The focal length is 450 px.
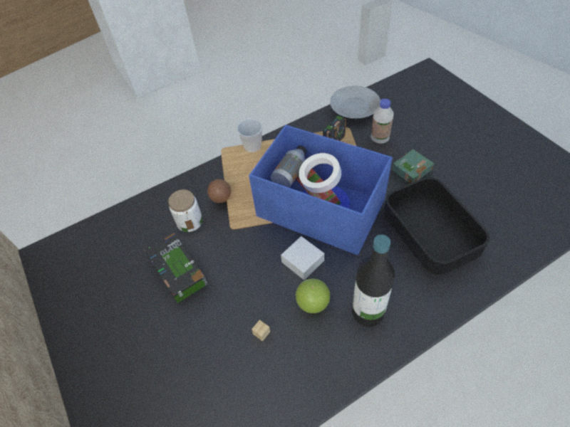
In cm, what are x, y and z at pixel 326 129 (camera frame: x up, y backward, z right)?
(25.1, -134.7, 12.4)

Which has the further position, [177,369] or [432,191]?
[432,191]

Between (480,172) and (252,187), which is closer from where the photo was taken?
(252,187)

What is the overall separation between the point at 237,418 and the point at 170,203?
21.47 inches

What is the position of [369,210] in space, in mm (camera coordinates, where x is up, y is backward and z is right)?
(8, -1081, 202)

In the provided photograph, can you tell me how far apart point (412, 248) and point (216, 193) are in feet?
1.76

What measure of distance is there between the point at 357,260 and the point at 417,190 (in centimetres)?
27.9

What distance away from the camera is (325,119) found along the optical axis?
1.48m

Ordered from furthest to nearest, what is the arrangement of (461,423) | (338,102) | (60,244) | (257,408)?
1. (461,423)
2. (338,102)
3. (60,244)
4. (257,408)

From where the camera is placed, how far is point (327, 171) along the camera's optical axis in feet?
4.20

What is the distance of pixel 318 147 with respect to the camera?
1222 millimetres

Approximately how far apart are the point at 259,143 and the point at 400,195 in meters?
0.45

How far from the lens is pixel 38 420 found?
2.708ft

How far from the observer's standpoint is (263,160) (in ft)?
3.81

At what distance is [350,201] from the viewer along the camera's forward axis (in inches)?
49.68

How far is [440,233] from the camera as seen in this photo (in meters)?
1.19

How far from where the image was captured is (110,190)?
2.62 meters
